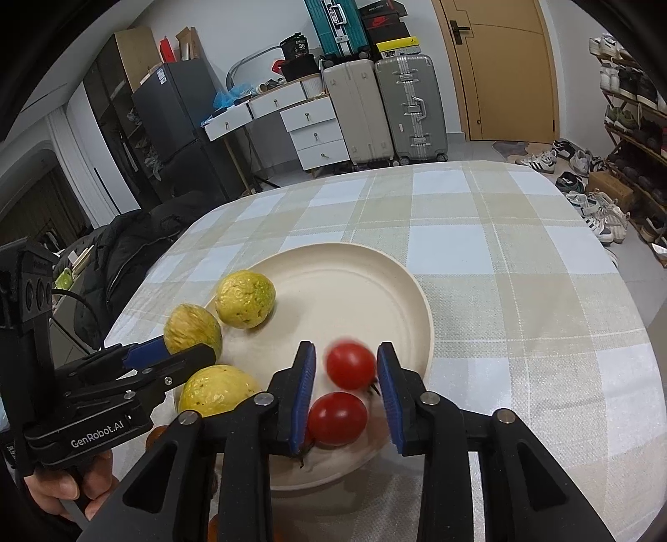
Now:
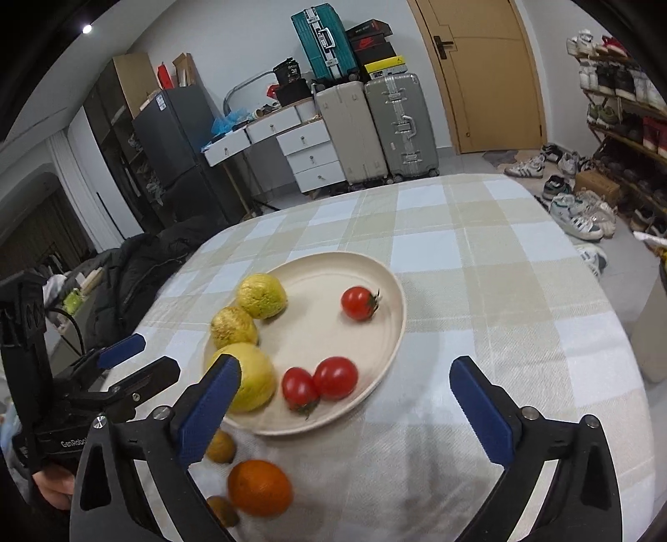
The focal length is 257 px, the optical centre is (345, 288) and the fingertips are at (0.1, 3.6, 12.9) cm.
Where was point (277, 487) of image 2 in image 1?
out of view
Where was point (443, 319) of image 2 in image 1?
[474, 341]
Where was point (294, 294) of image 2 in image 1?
[287, 292]
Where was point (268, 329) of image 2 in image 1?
[252, 341]
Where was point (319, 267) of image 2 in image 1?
[320, 260]
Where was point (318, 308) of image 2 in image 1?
[316, 314]
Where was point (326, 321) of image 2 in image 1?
[325, 332]
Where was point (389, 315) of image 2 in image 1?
[407, 331]
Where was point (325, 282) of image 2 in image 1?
[326, 280]
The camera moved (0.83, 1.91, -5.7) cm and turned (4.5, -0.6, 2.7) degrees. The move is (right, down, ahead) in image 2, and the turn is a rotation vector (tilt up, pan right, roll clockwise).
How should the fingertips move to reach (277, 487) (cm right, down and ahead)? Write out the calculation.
In image 1: out of view, so can't triangulate
Depth ≈ 12.5 cm
Right of the camera ≈ -4.4 cm
Down from the camera ≈ 13.0 cm
From the fingertips = (right, down, depth) - fingertips = (-4.4, 13.0, 12.5) - (0.1, 3.6, 12.9) = (-4.5, 9.4, -0.4) cm
Between the fingers? no
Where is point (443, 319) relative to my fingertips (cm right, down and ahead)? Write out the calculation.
In image 1: (474, 341)
Lens distortion: too large to triangulate
Depth ≈ 21.8 cm
Right of the camera ≈ 8.9 cm
Down from the camera ≈ 2.8 cm
From the fingertips = (right, down, depth) - fingertips = (8.9, 2.8, 21.8) - (0.1, 3.6, 12.9) = (8.8, -0.8, 8.9) cm
Between the fingers? no
